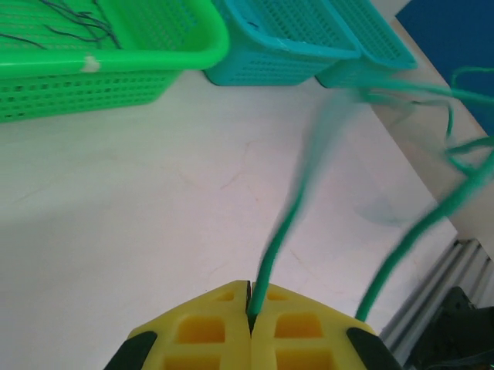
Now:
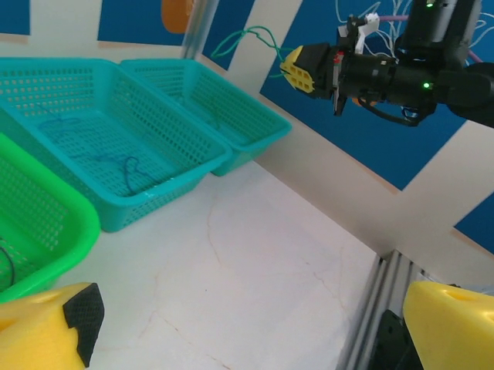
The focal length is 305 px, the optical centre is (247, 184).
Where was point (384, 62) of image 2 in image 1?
moved
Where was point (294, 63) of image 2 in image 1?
out of view
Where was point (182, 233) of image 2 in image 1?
[279, 118]
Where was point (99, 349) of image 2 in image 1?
[183, 179]
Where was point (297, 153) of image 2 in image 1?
[409, 99]
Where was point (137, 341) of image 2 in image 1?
[219, 191]
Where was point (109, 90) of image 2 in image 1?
out of view
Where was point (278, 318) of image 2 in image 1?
[352, 240]
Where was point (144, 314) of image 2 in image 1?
[230, 171]
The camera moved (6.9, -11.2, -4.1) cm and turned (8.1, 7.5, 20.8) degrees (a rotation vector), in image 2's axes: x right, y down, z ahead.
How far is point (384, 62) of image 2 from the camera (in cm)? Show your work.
Match in image 1: it moved, so can't triangulate
Depth ≈ 36.7 cm
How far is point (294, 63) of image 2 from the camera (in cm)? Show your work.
Match in image 1: out of view, so can't triangulate
Depth ≈ 41.1 cm
